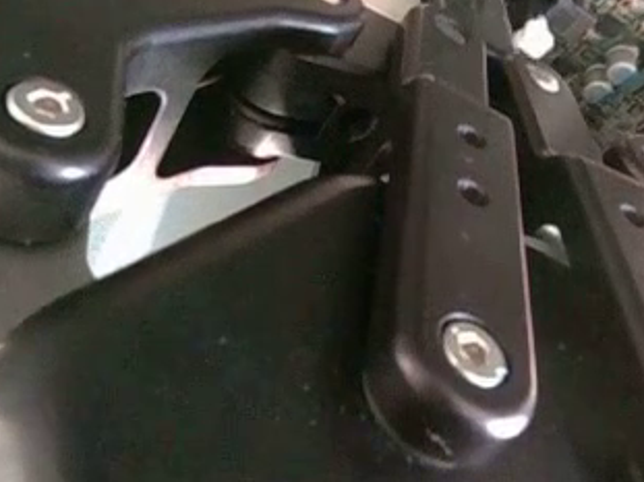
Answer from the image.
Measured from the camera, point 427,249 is 7.0 centimeters away.
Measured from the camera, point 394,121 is 9.3 centimeters away.
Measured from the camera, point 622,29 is 21.5 centimeters away.
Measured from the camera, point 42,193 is 7.0 centimeters away.
